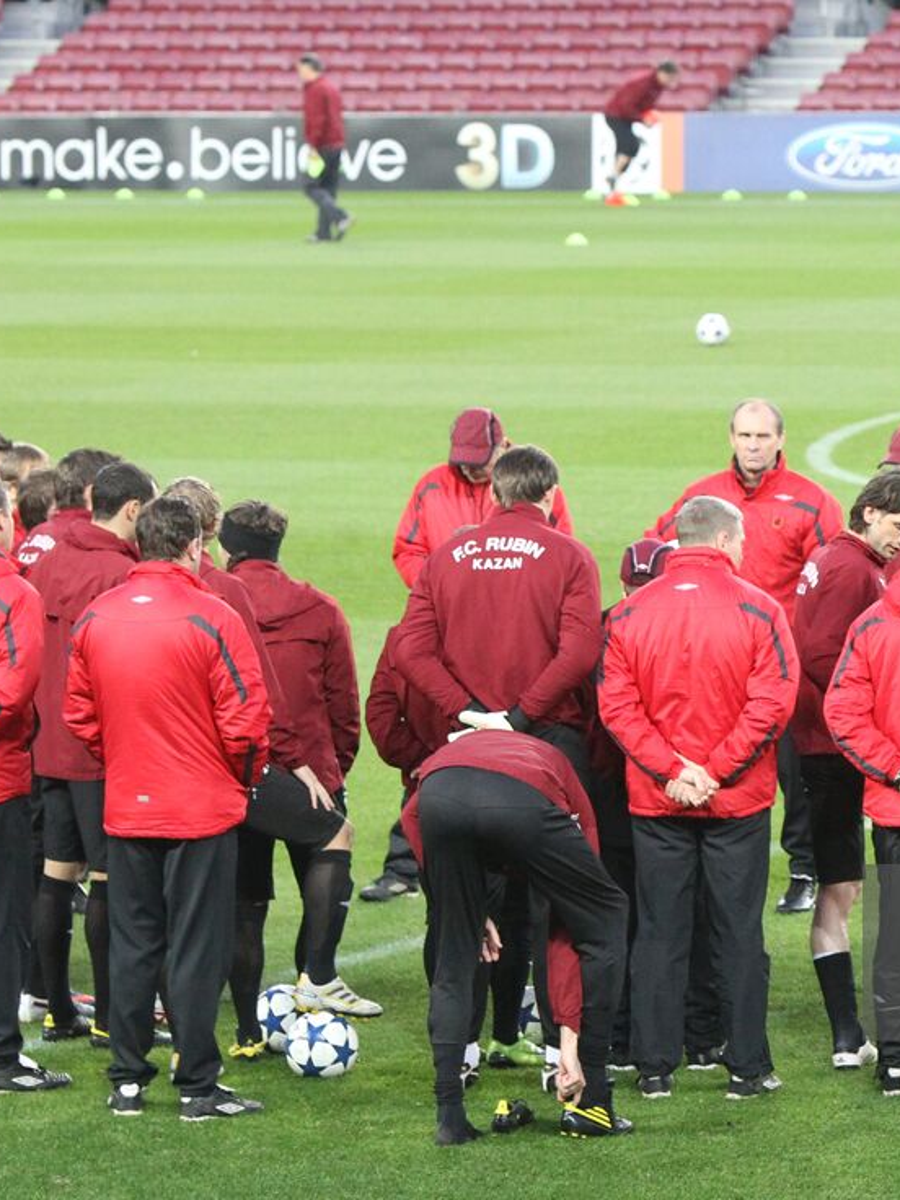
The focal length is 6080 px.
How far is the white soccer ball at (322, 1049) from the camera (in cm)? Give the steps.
Opposite edges: (284, 1044), (359, 1044)
True size ≈ 23.2 cm
Size in pixels = 359 − 284 = 75 px
Distance from the camera = focal length × true size / size in pixels = 6080 × 23.2 / 75 = 1880.7 cm
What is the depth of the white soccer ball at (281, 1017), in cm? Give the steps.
Opposite edges: (269, 987), (280, 1050)
True size ≈ 20.4 cm
Size in pixels = √((280 − 269)² + (1050 − 987)²) = 64 px
Distance from the camera = focal length × true size / size in pixels = 6080 × 20.4 / 64 = 1938.0 cm
